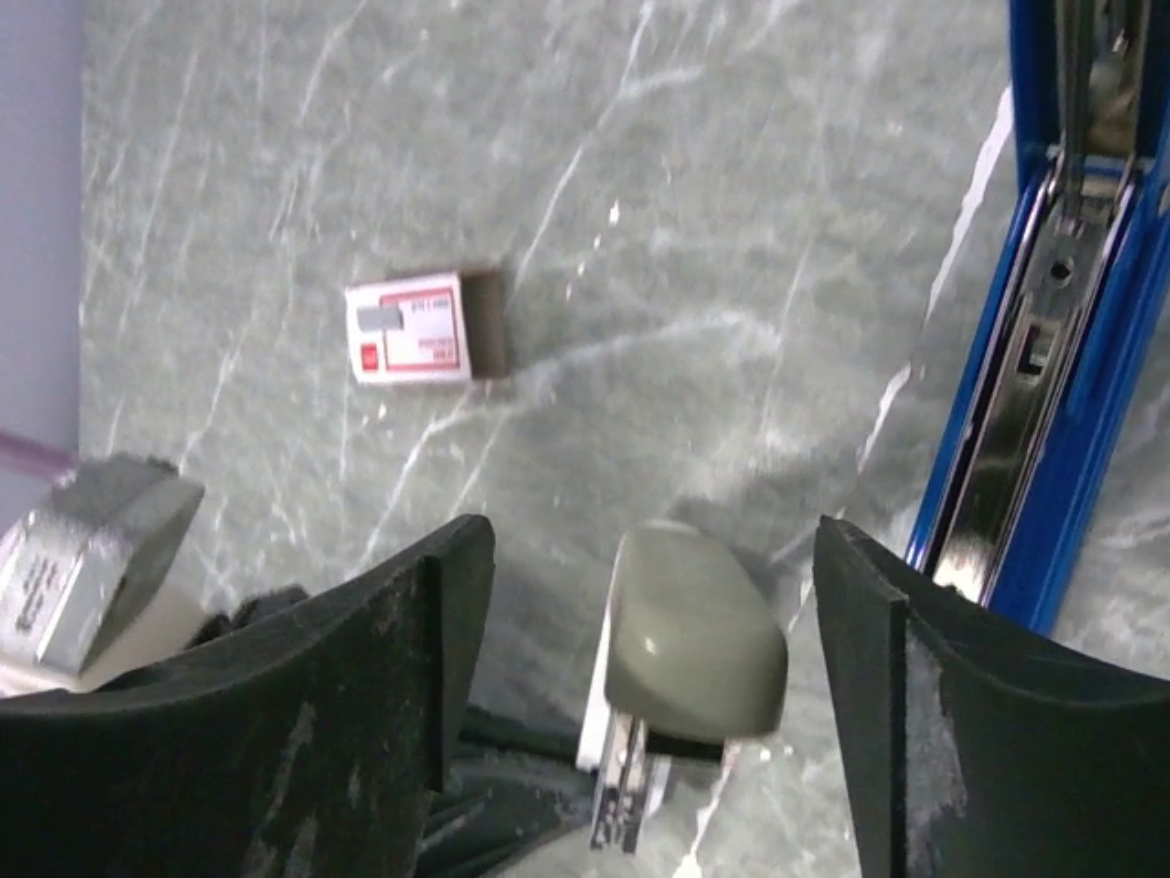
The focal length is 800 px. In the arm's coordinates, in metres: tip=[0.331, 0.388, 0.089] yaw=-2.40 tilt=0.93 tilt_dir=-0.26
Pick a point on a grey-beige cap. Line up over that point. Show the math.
Grey-beige cap: at (690, 641)
Going straight down, the gripper lands at: (834, 475)
Offset right in the picture ≈ 0.020 m (as if seen from straight overhead; perspective puts the point's pixel left of the landing spot)
Offset up in the picture ≈ -0.010 m
Picture right, in the arm's axes = (cos(yaw), sin(yaw)) = (cos(-2.40), sin(-2.40)) = (-0.737, -0.675)
Picture up, in the arm's axes = (-sin(yaw), cos(yaw)) = (0.675, -0.737)
Move = offset right * picture right + offset up * picture up = 0.020 * (-0.737, -0.675) + (-0.010) * (0.675, -0.737) = (-0.021, -0.006) m
Goal = tip + move = (0.331, 0.388) + (-0.021, -0.006) = (0.310, 0.382) m
Distance to move = sqrt((-0.021)^2 + (-0.006)^2) = 0.022 m
Already lined up (within 0.02 m)? 0.022 >= 0.02, so no
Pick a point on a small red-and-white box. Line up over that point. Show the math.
Small red-and-white box: at (425, 331)
Going straight down, the gripper lands at: (834, 475)
Offset right in the picture ≈ -0.147 m
Offset up in the picture ≈ 0.038 m
Picture right, in the arm's axes = (cos(yaw), sin(yaw)) = (cos(-2.40), sin(-2.40)) = (-0.737, -0.675)
Picture up, in the arm's axes = (-sin(yaw), cos(yaw)) = (0.675, -0.737)
Move = offset right * picture right + offset up * picture up = -0.147 * (-0.737, -0.675) + 0.038 * (0.675, -0.737) = (0.134, 0.071) m
Goal = tip + move = (0.331, 0.388) + (0.134, 0.071) = (0.465, 0.459) m
Distance to move = sqrt(0.134^2 + 0.071^2) = 0.152 m
Already lined up (within 0.02 m)? 0.152 >= 0.02, so no
